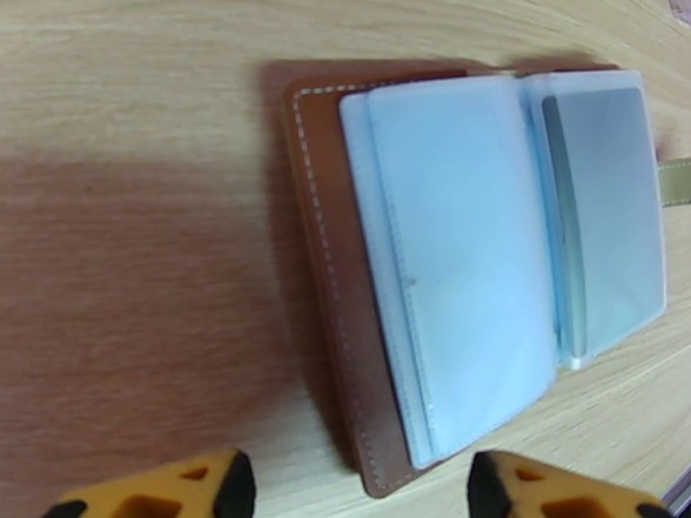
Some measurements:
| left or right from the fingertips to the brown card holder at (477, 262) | Right |
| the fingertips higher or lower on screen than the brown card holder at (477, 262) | Lower |
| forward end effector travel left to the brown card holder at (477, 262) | 5 centimetres |
